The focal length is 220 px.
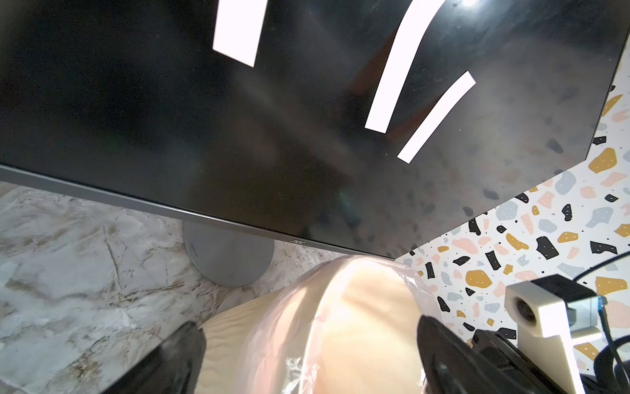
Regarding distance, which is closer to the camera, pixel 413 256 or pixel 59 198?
pixel 59 198

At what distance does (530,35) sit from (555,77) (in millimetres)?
72

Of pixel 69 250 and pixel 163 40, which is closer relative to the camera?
pixel 163 40

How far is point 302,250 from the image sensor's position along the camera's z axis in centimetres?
58.8

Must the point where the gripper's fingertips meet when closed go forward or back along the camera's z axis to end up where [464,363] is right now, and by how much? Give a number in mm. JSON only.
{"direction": "back", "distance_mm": 28}

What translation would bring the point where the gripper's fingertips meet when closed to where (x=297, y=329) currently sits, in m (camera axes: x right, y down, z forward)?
(-0.010, 0.031, 0.059)

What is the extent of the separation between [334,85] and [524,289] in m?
0.225

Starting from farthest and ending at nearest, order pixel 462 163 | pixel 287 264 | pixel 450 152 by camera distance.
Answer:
pixel 287 264 → pixel 462 163 → pixel 450 152

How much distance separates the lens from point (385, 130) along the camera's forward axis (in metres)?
0.193

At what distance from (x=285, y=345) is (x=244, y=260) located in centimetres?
32.1

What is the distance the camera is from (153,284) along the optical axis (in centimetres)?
33.5

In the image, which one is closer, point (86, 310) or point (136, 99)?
point (136, 99)

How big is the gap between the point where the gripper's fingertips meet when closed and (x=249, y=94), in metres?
0.134

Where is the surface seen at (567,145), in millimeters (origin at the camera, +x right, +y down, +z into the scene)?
(354, -77, 304)

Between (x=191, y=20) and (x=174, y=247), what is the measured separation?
35.1cm

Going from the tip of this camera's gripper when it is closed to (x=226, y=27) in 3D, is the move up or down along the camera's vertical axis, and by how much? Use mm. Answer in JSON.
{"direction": "up", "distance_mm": 128}

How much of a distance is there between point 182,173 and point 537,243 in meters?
0.839

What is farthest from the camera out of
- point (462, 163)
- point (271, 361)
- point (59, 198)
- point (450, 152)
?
point (59, 198)

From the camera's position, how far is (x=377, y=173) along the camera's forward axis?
24.1cm

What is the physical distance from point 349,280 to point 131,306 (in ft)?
1.038

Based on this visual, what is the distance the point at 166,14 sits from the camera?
4.16 inches

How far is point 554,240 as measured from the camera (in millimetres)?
577

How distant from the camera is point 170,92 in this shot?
13.2 cm

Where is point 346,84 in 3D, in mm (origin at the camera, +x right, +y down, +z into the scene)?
(25, -78, 154)

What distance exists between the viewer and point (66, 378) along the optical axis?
0.249m

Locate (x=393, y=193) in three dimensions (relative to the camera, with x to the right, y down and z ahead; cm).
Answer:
(10.5, -1.3, 28.3)

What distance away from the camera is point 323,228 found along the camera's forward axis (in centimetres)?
30.9
